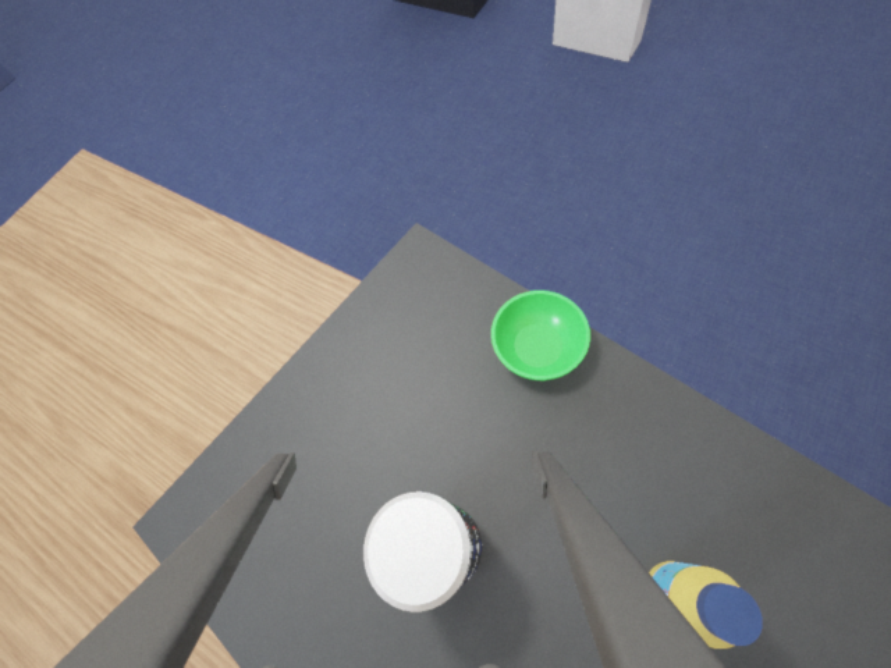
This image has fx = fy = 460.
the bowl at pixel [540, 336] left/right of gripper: Right
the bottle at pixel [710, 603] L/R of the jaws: Right
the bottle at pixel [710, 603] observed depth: 10 inches
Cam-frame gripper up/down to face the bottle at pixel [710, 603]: Down
